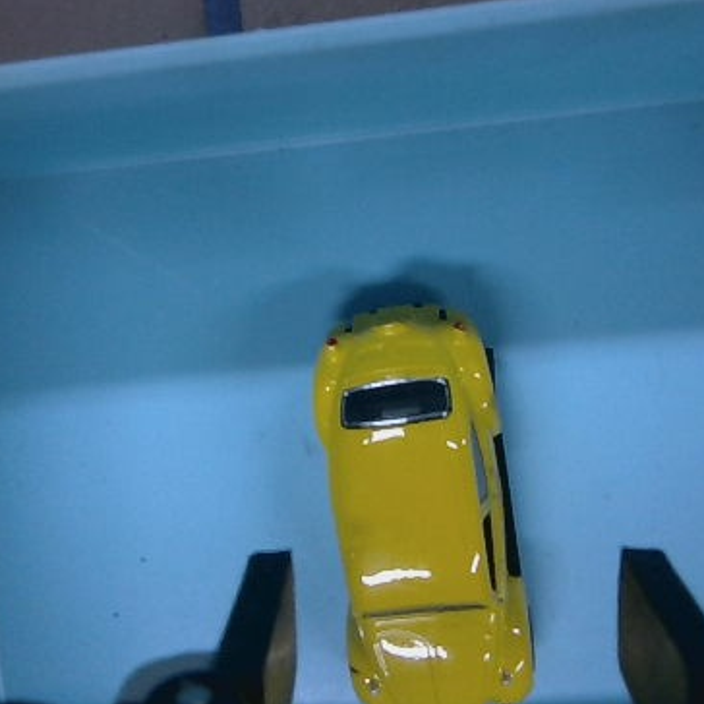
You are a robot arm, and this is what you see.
1. Need the vertical delta between the gripper's pointing axis and the car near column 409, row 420 in gripper coordinates. (in cm) Just the number. Use signs: + is up.
1.9
2. Along the line the hand is pointing, how far ahead of the fingertips does the car lie in cm? Just the number.
5.4
3. How far apart sideways are the gripper tips and the car, and in what direction in cm? Just the number. Count right as positive.
-0.8
